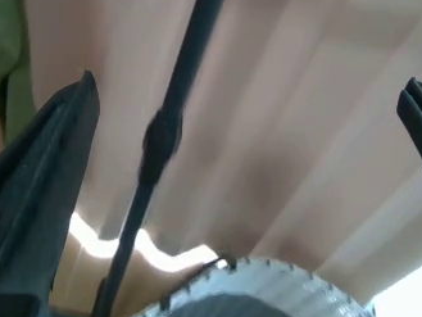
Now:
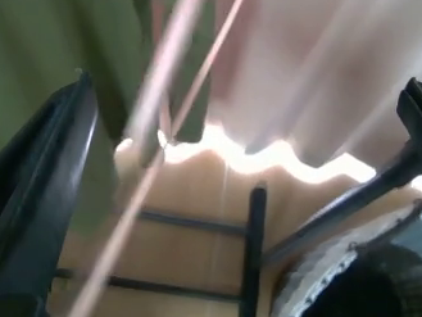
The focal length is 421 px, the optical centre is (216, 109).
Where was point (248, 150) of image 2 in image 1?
[102, 235]
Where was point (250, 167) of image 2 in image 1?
[104, 252]
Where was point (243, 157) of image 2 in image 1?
[97, 242]
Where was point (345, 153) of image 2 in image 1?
[202, 243]
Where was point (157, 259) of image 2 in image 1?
out of view
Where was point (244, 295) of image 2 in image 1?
out of view
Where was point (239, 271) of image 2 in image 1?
out of view
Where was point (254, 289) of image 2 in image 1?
out of view
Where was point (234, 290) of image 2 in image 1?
out of view
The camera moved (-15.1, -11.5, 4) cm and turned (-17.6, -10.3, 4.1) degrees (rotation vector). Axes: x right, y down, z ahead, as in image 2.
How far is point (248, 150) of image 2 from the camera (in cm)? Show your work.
Same point in image 1: (102, 235)
Lens distortion: small
Without the rotation = (102, 235) rotated by (17.6, 10.3, -4.1) degrees = (188, 105)
Disparity in x = 188 - 248 = -60 px
Pixels from centre = 188 - 216 = -28 px
Depth = (focal length × move right - pixels from centre × move ahead) / disparity = (421 × (-15.1) - (-28) × 4) / (-60) = (-6357.1 - (-112)) / (-60) = -6245.1 / (-60) = 104.1 cm
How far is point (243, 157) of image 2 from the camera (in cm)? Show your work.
Same point in image 1: (97, 242)
Lens distortion: small
Without the rotation = (97, 242) rotated by (17.6, 10.3, -4.1) degrees = (184, 111)
Disparity in x = 184 - 243 = -59 px
Pixels from centre = 184 - 216 = -32 px
Depth = (focal length × move right - pixels from centre × move ahead) / disparity = (421 × (-15.1) - (-32) × 4) / (-59) = (-6357.1 - (-128)) / (-59) = -6229.1 / (-59) = 105.6 cm
